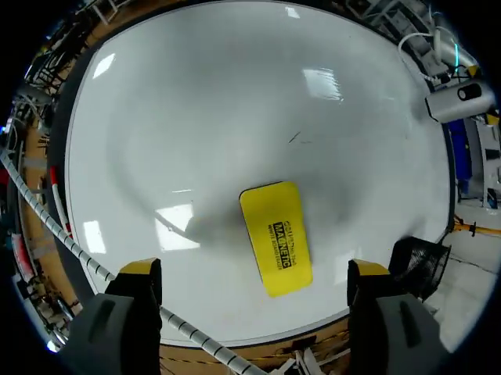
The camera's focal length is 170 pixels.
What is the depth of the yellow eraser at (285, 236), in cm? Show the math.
Physical size: about 4.7 cm
Edge pixels: (252, 245), (305, 232)
Size in the image = sqrt((305 - 252)^2 + (245 - 232)^2) = 55 px
Distance = focal length * physical size / size in the image = 170 * 4.7 / 55 = 14.5 cm
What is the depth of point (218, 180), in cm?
15.5
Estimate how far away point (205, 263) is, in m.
0.155
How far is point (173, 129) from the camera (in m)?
0.147
